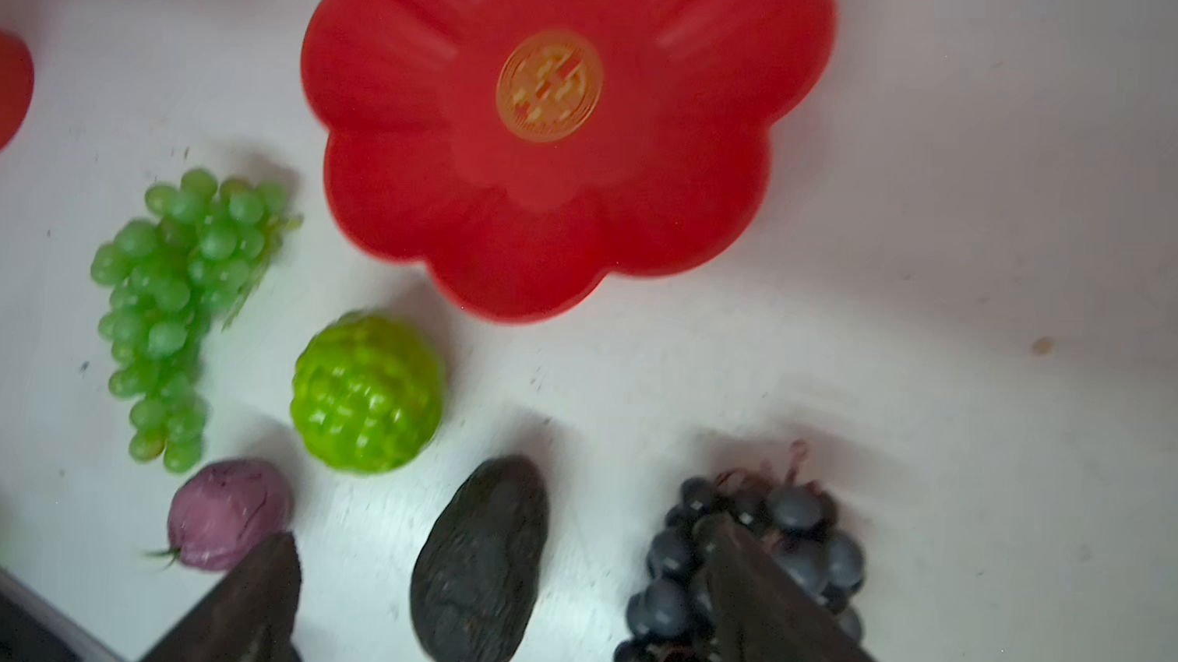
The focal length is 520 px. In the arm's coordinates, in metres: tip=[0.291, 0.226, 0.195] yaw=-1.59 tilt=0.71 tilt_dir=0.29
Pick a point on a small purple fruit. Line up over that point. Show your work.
Small purple fruit: at (228, 515)
Going straight down, the gripper lands at: (605, 443)
Offset right in the picture ≈ -0.188 m
Offset up in the picture ≈ -0.035 m
Picture right, in the arm's axes = (cos(yaw), sin(yaw)) = (cos(-1.59), sin(-1.59)) = (-0.019, -1.000)
Picture up, in the arm's axes = (-sin(yaw), cos(yaw)) = (1.000, -0.019)
Move = offset right × picture right + offset up × picture up = -0.188 × (-0.019, -1.000) + (-0.035) × (1.000, -0.019) = (-0.031, 0.189) m
New position = tip + move = (0.291, 0.226) + (-0.031, 0.189) = (0.260, 0.415) m
Length of the move = √((-0.031)² + 0.189²) = 0.192 m
Lined up to begin with (within 0.02 m)? 0.192 ≥ 0.02, so no
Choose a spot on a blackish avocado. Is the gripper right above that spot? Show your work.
Blackish avocado: at (479, 571)
Going straight down, the gripper lands at: (605, 443)
Offset right in the picture ≈ -0.050 m
Offset up in the picture ≈ -0.046 m
Picture right, in the arm's axes = (cos(yaw), sin(yaw)) = (cos(-1.59), sin(-1.59)) = (-0.019, -1.000)
Picture up, in the arm's axes = (-sin(yaw), cos(yaw)) = (1.000, -0.019)
Move = offset right × picture right + offset up × picture up = -0.050 × (-0.019, -1.000) + (-0.046) × (1.000, -0.019) = (-0.045, 0.051) m
New position = tip + move = (0.291, 0.226) + (-0.045, 0.051) = (0.246, 0.277) m
Length of the move = √((-0.045)² + 0.051²) = 0.068 m
Lined up (within 0.02 m)? 0.068 ≥ 0.02, so no
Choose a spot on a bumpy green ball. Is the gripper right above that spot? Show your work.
Bumpy green ball: at (366, 392)
Going straight down, the gripper lands at: (605, 443)
Offset right in the picture ≈ -0.103 m
Offset up in the picture ≈ 0.024 m
Picture right, in the arm's axes = (cos(yaw), sin(yaw)) = (cos(-1.59), sin(-1.59)) = (-0.019, -1.000)
Picture up, in the arm's axes = (-sin(yaw), cos(yaw)) = (1.000, -0.019)
Move = offset right × picture right + offset up × picture up = -0.103 × (-0.019, -1.000) + 0.024 × (1.000, -0.019) = (0.026, 0.103) m
New position = tip + move = (0.291, 0.226) + (0.026, 0.103) = (0.317, 0.329) m
Length of the move = √(0.026² + 0.103²) = 0.106 m
Lined up (within 0.02 m)? 0.106 ≥ 0.02, so no
